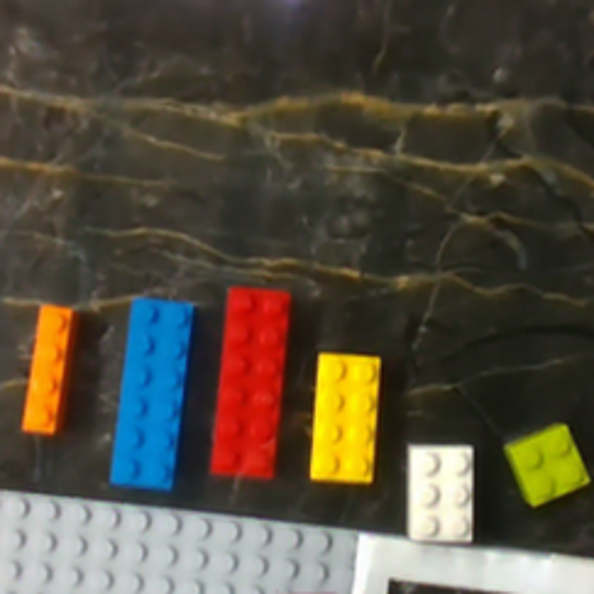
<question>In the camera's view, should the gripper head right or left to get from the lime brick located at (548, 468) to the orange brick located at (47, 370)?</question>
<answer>left</answer>
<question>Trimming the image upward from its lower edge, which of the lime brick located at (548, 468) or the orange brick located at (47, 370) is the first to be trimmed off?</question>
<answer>the lime brick</answer>
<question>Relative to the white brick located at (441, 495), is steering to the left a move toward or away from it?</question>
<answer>away from</answer>
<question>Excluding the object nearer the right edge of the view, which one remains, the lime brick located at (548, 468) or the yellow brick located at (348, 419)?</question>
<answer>the yellow brick</answer>
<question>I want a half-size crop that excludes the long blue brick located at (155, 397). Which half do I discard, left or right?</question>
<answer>left</answer>
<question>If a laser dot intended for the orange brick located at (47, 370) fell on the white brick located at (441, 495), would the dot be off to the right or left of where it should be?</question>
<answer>right</answer>
